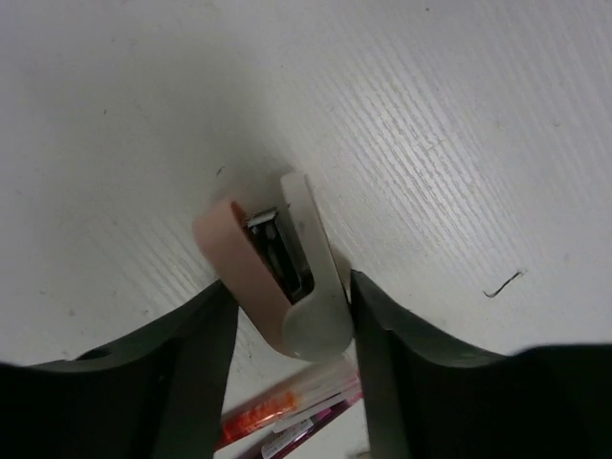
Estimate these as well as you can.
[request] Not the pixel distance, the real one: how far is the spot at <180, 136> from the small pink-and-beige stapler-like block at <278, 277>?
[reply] ~62 mm
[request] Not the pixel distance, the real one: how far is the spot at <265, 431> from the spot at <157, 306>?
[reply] ~81 mm
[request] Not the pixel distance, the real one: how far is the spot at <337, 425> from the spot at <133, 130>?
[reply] ~158 mm
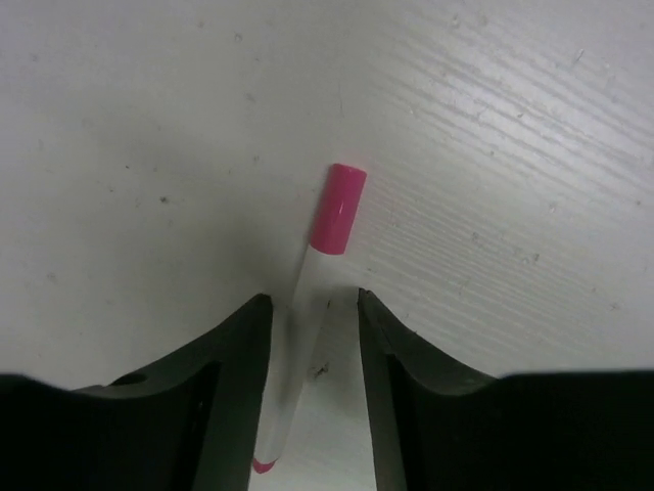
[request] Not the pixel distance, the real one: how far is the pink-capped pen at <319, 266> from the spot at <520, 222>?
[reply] ~74 mm
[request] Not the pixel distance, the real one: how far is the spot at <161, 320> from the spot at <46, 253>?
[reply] ~52 mm
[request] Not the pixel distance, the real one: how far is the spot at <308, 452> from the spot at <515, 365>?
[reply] ~90 mm
